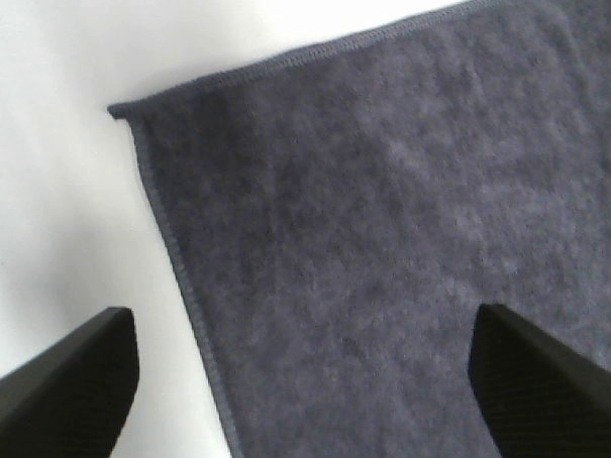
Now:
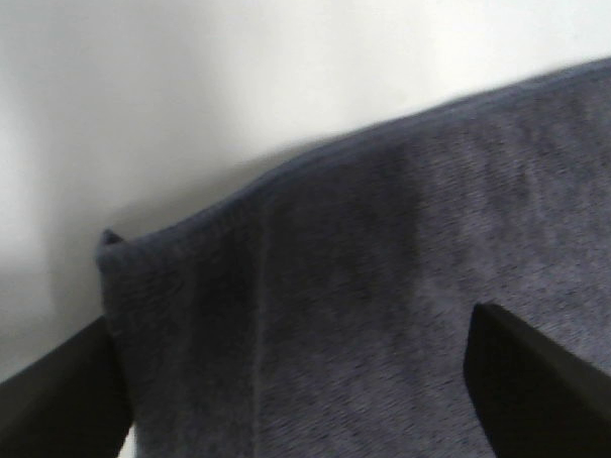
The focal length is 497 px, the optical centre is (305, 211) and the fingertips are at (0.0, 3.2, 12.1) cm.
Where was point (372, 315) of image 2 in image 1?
[362, 164]
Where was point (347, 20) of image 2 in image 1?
out of view
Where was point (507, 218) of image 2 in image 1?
[456, 102]
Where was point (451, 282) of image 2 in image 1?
[419, 146]
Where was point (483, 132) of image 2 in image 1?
[429, 39]
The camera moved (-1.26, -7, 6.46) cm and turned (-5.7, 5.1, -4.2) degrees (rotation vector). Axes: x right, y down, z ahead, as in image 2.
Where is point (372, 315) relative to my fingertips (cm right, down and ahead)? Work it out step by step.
Match in image 1: (362, 164)
Lens distortion: small
With the camera's turn undone = (362, 164) rotated by (5.7, -5.1, 4.2) degrees = (323, 117)
Shift in y = 117 − 315 = -198 px
Pixels from centre = 117 − 211 = -94 px
Depth = (focal length × move down − pixels from centre × move ahead) / shift = (497 × (-7) − (-94) × 6.46) / (-198) = (-3479 − (-607.24)) / (-198) = -2871.76 / (-198) = 14.5 cm
Right of the camera = (x − centre x) × depth / focal length = (372 − 305) × 14.5 / 497 = 2.0 cm
Down from the camera = (y − centre y) × depth / focal length = (315 − 211) × 14.5 / 497 = 3.0 cm
Offset = (right, down, depth) − fingertips = (2.0, 3.0, 14.5) − (0.0, 3.2, 12.1) = (2.0, -0.2, 2.4) cm
Between the fingers? no
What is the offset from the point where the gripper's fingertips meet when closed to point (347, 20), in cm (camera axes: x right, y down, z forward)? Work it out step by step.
Match in image 1: out of view, so can't triangulate
Depth ≈ 13.2 cm
Right of the camera = (x − centre x) × depth / focal length = (347 − 305) × 13.2 / 497 = 1.1 cm
Down from the camera = (y − centre y) × depth / focal length = (20 − 211) × 13.2 / 497 = -5.1 cm
Offset = (right, down, depth) − fingertips = (1.1, -5.1, 13.2) − (0.0, 3.2, 12.1) = (1.1, -8.3, 1.1) cm
Between the fingers? no
